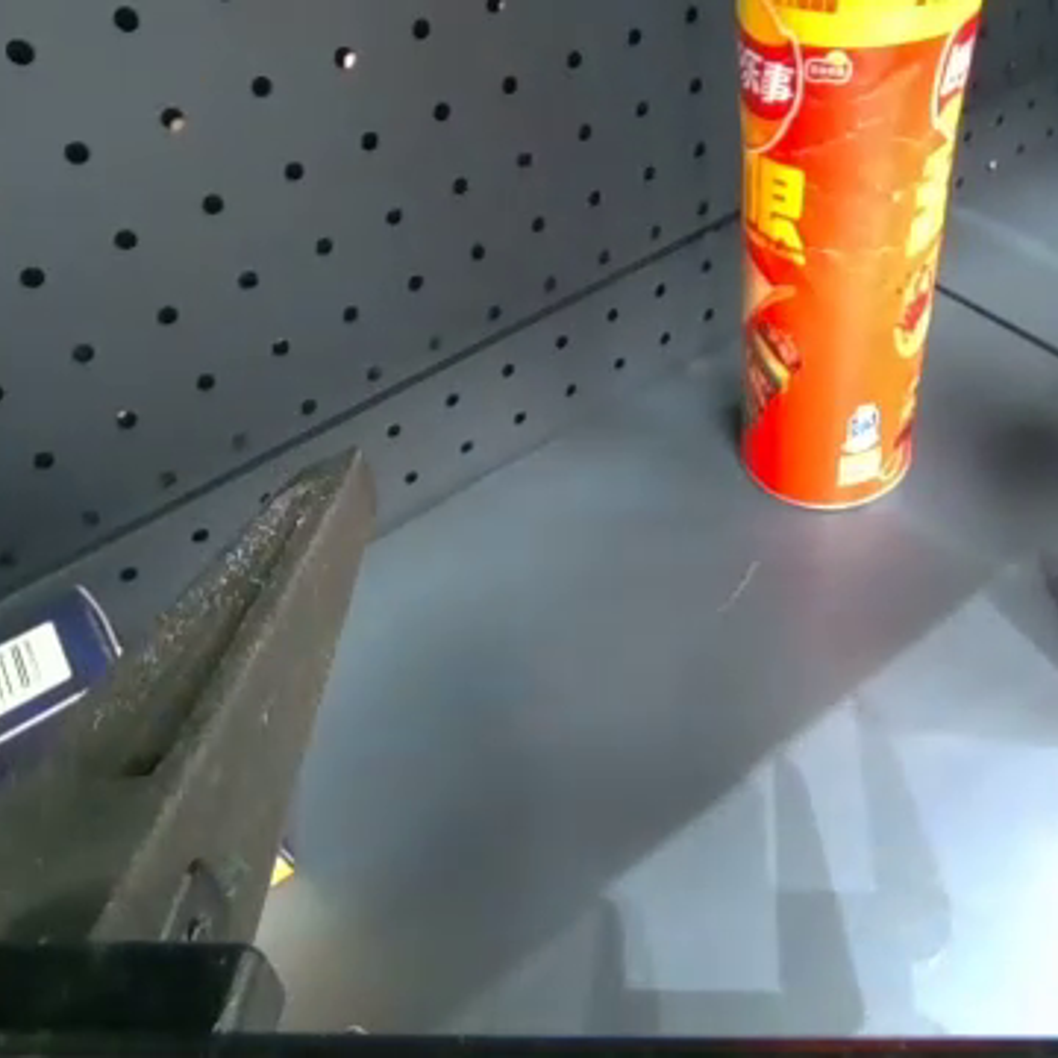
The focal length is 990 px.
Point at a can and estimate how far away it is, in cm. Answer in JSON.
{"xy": [856, 63], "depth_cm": 24.3}
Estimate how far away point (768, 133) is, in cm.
26.7
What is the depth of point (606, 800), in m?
0.292
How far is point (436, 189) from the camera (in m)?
0.306
